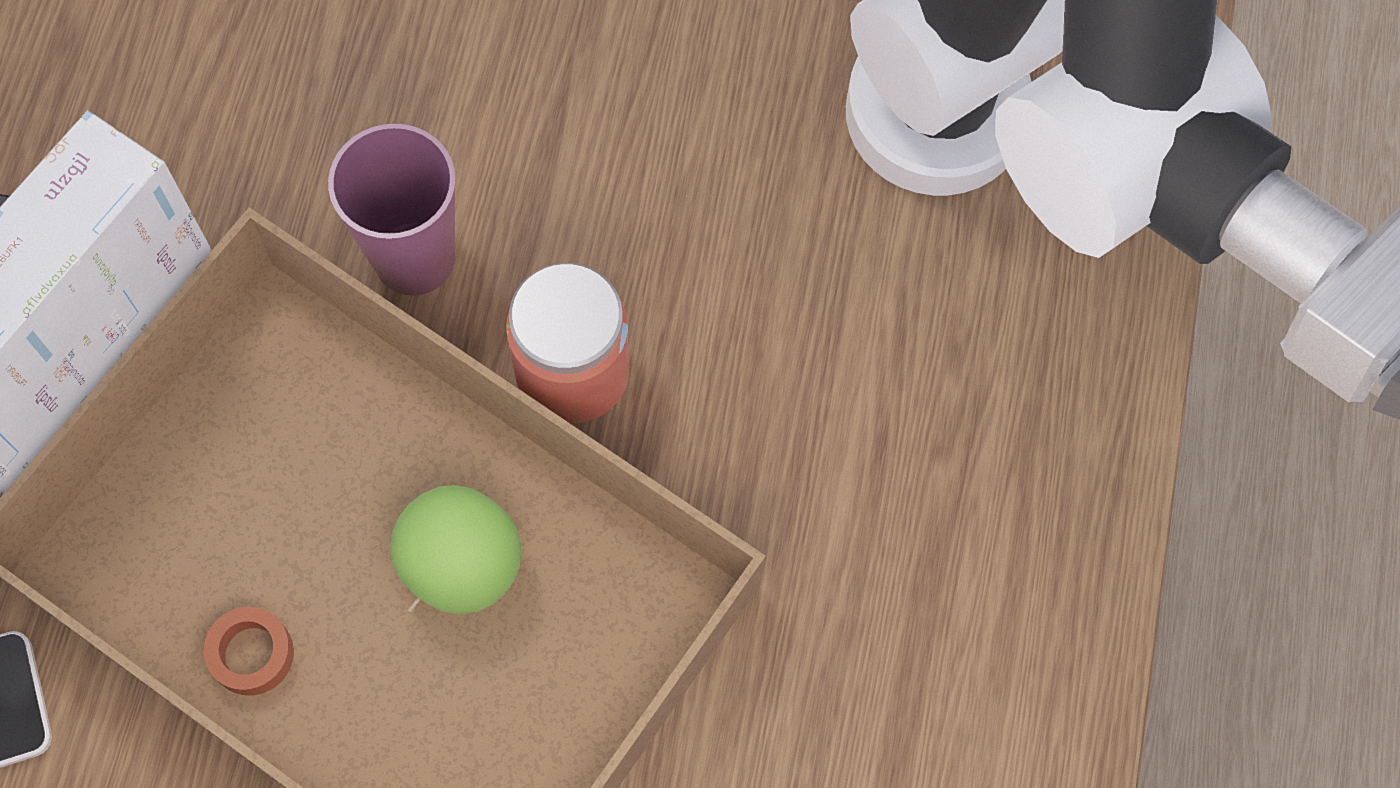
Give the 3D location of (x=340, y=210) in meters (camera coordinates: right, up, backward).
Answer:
(-0.211, 0.108, -1.145)

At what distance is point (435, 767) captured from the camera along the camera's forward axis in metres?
1.150

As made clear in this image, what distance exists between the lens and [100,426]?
1172mm

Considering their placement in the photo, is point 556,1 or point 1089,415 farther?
point 556,1

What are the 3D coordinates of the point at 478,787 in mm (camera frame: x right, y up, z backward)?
(-130, -231, -1147)

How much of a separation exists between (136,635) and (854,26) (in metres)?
0.571

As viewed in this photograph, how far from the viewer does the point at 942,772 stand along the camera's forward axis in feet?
3.800

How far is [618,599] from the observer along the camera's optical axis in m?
1.186

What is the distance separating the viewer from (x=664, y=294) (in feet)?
4.121

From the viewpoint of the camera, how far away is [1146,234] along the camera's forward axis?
1.277 meters

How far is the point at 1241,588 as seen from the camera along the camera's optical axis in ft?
6.264

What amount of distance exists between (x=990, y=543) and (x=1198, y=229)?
0.327 meters

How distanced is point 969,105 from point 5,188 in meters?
0.623

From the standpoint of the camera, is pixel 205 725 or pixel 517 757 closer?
pixel 205 725

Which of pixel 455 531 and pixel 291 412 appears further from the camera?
pixel 291 412

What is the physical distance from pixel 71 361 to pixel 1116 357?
0.638m

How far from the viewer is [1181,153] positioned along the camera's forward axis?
0.930 metres
